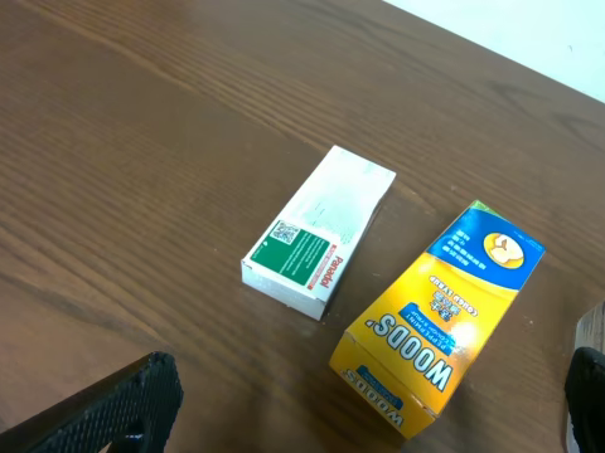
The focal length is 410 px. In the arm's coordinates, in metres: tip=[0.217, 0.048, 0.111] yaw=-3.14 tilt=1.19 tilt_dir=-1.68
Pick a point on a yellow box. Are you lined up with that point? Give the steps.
Yellow box: pixel (412, 344)
Going straight down, the gripper lands: below the picture
Gap right in the picture ≈ 0.049 m
Gap up in the picture ≈ 0.051 m
Picture right, in the arm's axes = (cos(yaw), sin(yaw)) = (cos(-3.14), sin(-3.14)) = (-1.000, -0.002)
Picture up, in the arm's axes = (-sin(yaw), cos(yaw)) = (0.002, -1.000)
Move = gap right × picture right + gap up × picture up = 0.049 × (-1.000, -0.002) + 0.051 × (0.002, -1.000) = (-0.049, -0.051) m
Target = tip + move = (0.217, 0.048) + (-0.049, -0.051) = (0.168, -0.003) m
Distance to move = √((-0.049)² + (-0.051)²) = 0.071 m
Lined up (within 0.02 m)? 0.071 ≥ 0.02, so no
